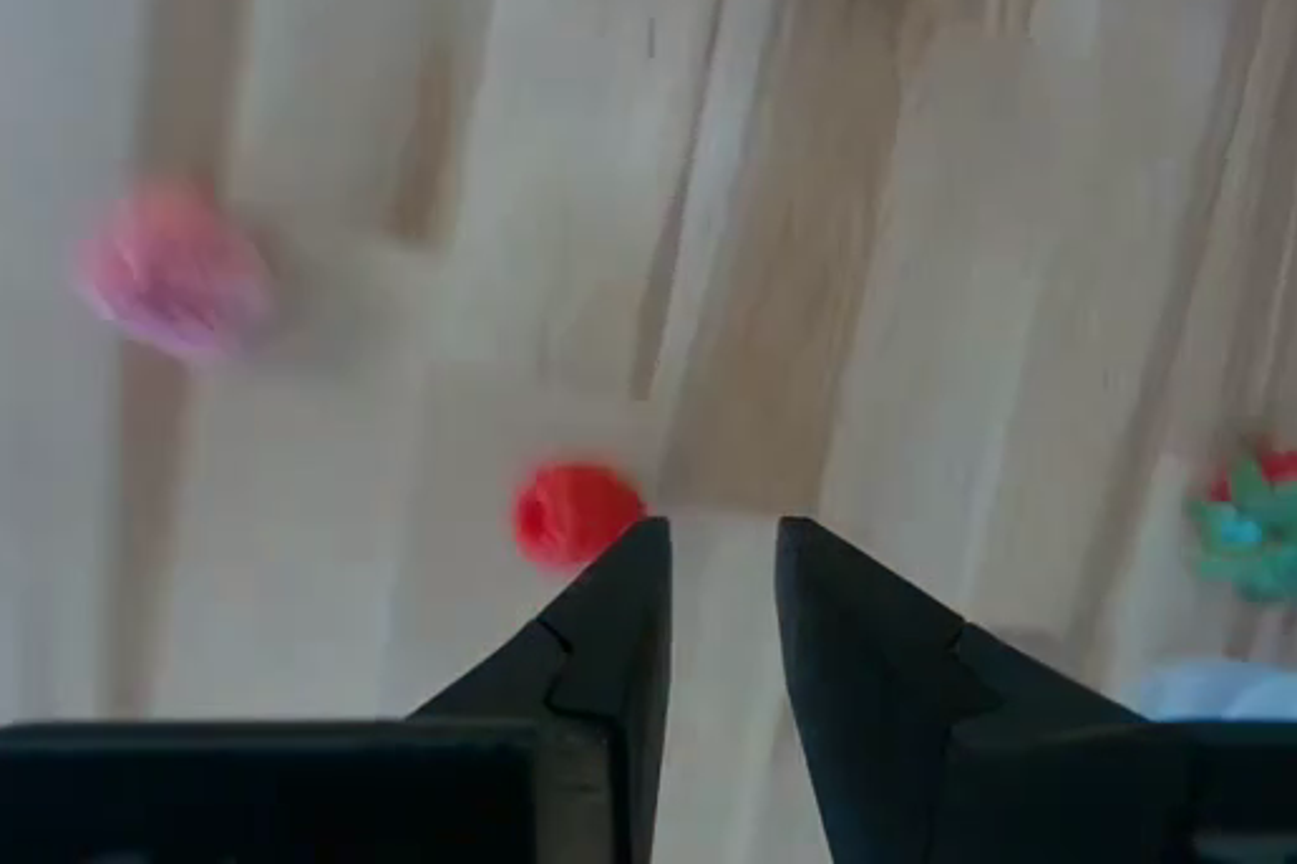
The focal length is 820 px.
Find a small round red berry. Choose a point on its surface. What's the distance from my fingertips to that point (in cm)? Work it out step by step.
Where the fingertips would meet: pixel (739, 560), depth ≈ 11.0 cm
Small round red berry: pixel (577, 512), depth ≈ 16.7 cm
Ahead = object depth − fingertip depth = 16.7 − 11.0 = 5.7 cm
Right of the fingertips ≈ -2.8 cm
Down from the fingertips ≈ 0.0 cm
Straight-line distance = √(ahead² + right² + down²) = √(5.7² + (-2.8)² + 0.0²) = 6.4 cm
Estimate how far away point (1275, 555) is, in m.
0.206
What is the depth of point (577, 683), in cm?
6.3
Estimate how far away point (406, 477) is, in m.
0.167
